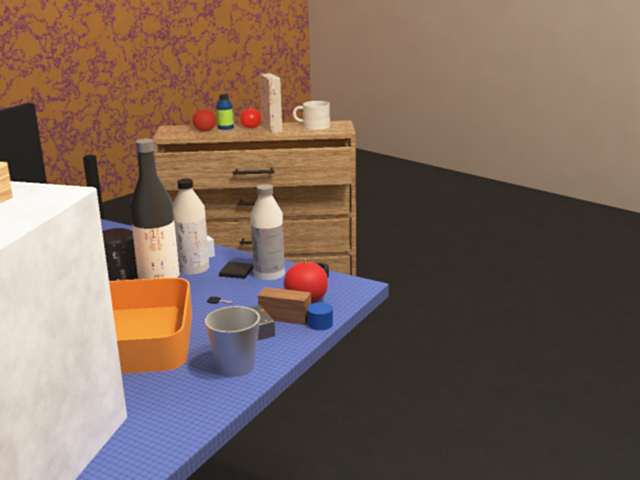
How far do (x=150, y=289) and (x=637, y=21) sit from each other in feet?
9.461

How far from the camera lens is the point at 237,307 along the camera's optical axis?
129.0 centimetres

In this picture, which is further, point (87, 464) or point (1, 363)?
point (87, 464)

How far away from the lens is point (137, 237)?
4.773 feet

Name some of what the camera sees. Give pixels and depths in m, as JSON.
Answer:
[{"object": "bottle", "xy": [267, 236], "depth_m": 1.545}]

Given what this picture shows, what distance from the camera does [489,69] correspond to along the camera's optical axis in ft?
13.500

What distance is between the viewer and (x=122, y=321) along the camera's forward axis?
1429 mm

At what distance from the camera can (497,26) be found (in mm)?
4012

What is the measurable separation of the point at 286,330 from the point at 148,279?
272 mm

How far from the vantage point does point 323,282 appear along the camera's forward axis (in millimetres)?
1453

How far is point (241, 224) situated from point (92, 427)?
162.8 centimetres

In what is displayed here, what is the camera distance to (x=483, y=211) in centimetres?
385.5

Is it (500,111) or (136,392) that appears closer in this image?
(136,392)

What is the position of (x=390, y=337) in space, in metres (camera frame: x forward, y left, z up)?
(2.759, -0.241, -0.333)

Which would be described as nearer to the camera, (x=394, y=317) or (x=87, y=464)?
(x=87, y=464)

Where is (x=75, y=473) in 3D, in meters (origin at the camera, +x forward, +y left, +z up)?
(1.040, 0.315, -0.301)

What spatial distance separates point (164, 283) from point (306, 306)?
0.266m

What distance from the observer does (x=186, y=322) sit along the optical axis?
1336 millimetres
